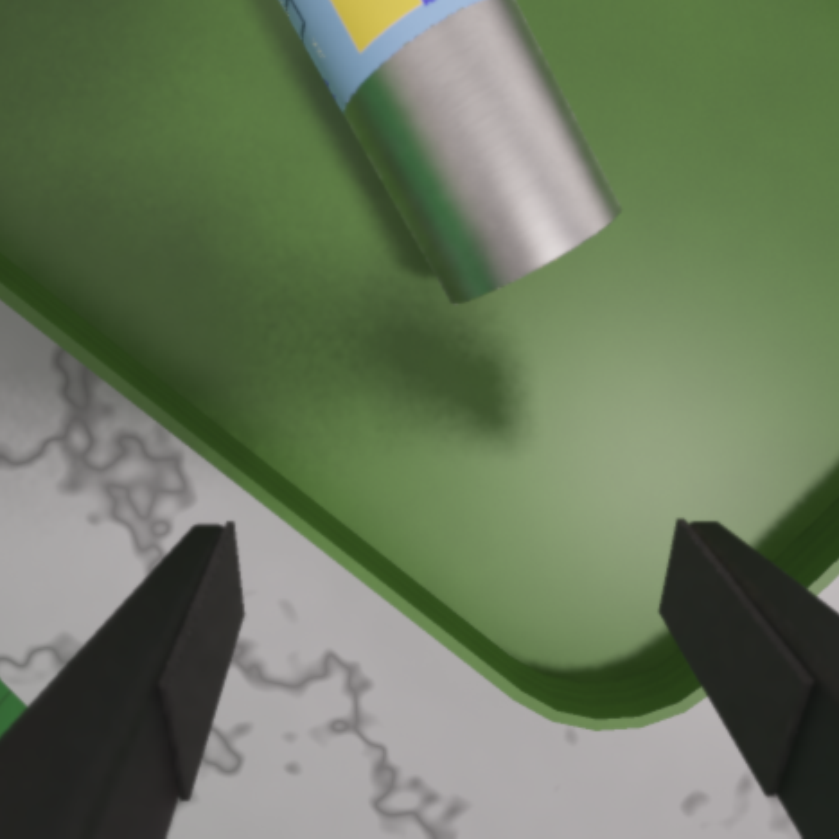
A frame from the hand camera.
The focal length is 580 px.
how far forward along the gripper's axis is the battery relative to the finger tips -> 2.1 centimetres in the pointing direction.
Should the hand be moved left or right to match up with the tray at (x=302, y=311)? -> That's left.
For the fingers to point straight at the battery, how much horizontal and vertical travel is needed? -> Just 0.2 centimetres left and 6.9 centimetres up.
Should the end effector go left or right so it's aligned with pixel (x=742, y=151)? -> Right, judging by the image.
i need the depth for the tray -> Estimated at 12.2 centimetres.
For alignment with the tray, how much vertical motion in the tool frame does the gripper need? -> Around 2.6 centimetres up, I think.
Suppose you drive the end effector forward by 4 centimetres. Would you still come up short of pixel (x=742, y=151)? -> Yes.
